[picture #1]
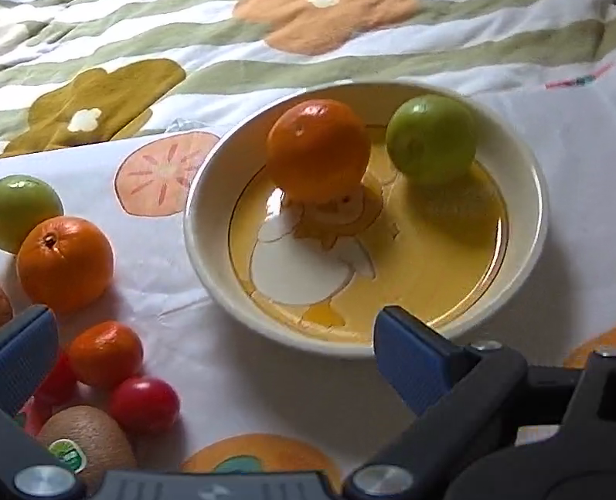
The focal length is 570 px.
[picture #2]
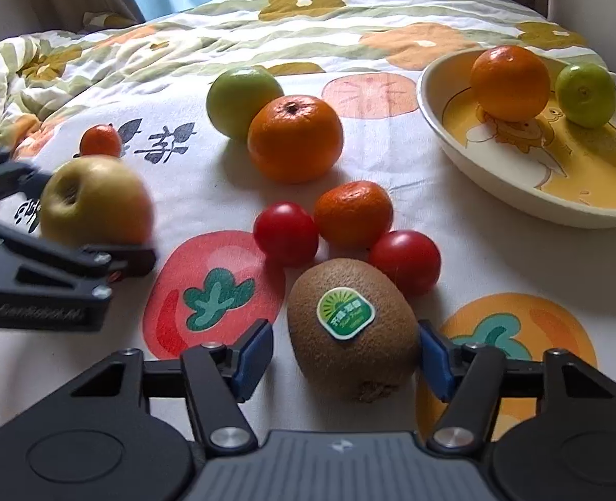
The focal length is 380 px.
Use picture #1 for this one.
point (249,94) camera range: 0.728 m
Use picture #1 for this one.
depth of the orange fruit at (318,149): 0.315 m
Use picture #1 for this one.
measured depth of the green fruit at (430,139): 0.315 m
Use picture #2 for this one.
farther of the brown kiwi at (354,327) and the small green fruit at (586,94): The small green fruit
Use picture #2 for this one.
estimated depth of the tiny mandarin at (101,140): 0.263 m
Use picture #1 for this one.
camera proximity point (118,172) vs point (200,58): Point (118,172)
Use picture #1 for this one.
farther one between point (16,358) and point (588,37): Point (588,37)
